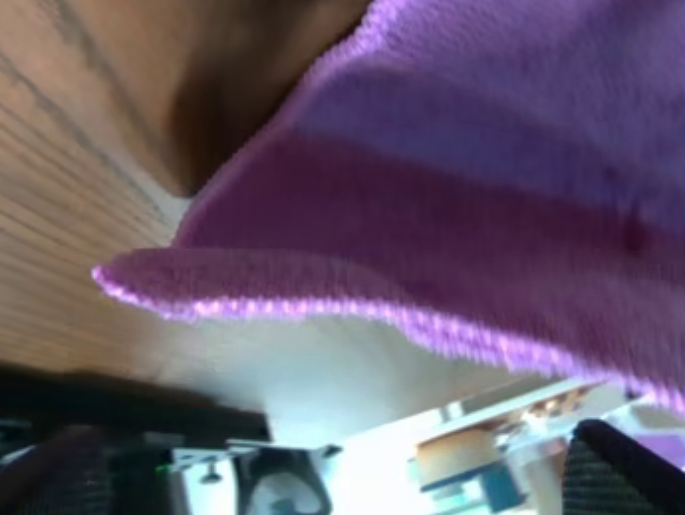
To line up with the cloth near column 497, row 191, the gripper must shift right.
The axial distance from the jaws to the cloth near column 497, row 191 is 9.6 cm.
